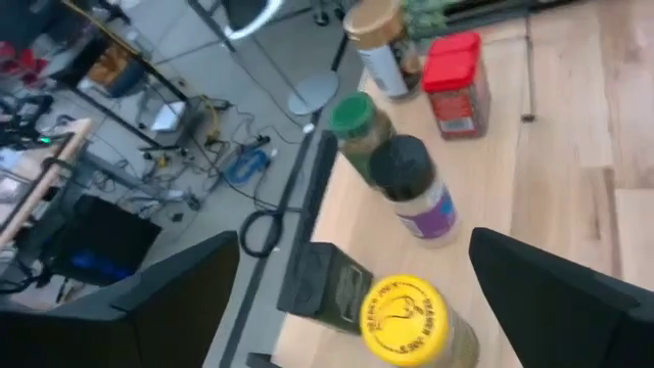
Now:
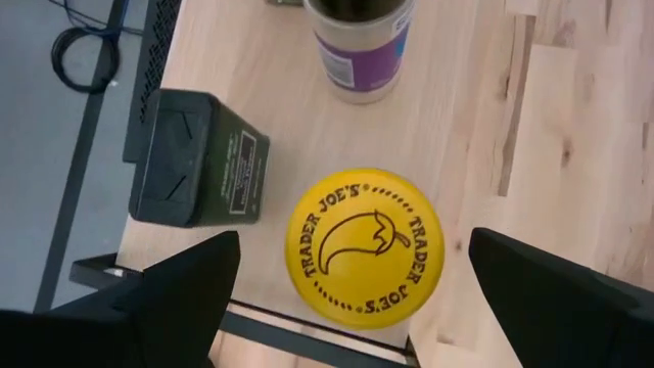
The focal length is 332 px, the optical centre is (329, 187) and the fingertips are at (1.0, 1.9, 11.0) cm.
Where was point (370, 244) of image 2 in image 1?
[402, 313]
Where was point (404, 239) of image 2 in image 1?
[419, 310]
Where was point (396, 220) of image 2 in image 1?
[416, 300]
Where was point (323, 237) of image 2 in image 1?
[379, 310]
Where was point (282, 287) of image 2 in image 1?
out of view
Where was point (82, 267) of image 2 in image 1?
[254, 356]
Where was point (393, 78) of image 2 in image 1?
[452, 229]
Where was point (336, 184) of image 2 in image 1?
[386, 282]
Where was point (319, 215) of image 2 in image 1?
[377, 298]
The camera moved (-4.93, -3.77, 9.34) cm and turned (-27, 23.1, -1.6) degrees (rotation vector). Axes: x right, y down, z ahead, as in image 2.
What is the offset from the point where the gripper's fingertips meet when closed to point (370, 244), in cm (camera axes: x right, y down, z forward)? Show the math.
Match in image 1: (402, 313)
Lens distortion: small
Corrected for the turn = (402, 313) rotated by (27, -23.1, 1.6) degrees = (262, 149)
Disparity in x = 262 - 370 = -108 px
Pixels from centre = 262 - 329 = -67 px
Depth = (focal length * move right - pixels from centre * move ahead) / disparity = (332 * (-4.93) - (-67) * 9.34) / (-108) = (-1636.76 - (-625.78)) / (-108) = -1010.98 / (-108) = 9.4 cm
Right of the camera = (x - centre x) * depth / focal length = (370 - 329) * 9.4 / 332 = 1.2 cm
Down from the camera = (y - centre y) * depth / focal length = (244 - 187) * 9.4 / 332 = 1.6 cm
From the fingertips = (right, down, depth) - fingertips = (1.2, 1.6, 9.4) - (1.0, 1.9, 11.0) = (0.2, -0.3, -1.6) cm
Would closing now pinch that exact spot? yes
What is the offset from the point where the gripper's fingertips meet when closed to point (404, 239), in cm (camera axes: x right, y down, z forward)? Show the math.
Match in image 1: (419, 310)
Lens distortion: small
Corrected for the turn = (419, 310) rotated by (27, -23.1, 1.6) degrees = (278, 146)
Disparity in x = 278 - 404 = -126 px
Pixels from centre = 278 - 329 = -51 px
Depth = (focal length * move right - pixels from centre * move ahead) / disparity = (332 * (-4.93) - (-51) * 9.34) / (-126) = (-1636.76 - (-476.34)) / (-126) = -1160.42 / (-126) = 9.2 cm
Right of the camera = (x - centre x) * depth / focal length = (404 - 329) * 9.2 / 332 = 2.1 cm
Down from the camera = (y - centre y) * depth / focal length = (239 - 187) * 9.2 / 332 = 1.4 cm
From the fingertips = (right, down, depth) - fingertips = (2.1, 1.4, 9.2) - (1.0, 1.9, 11.0) = (1.1, -0.5, -1.8) cm
Would closing now pinch that exact spot? maybe
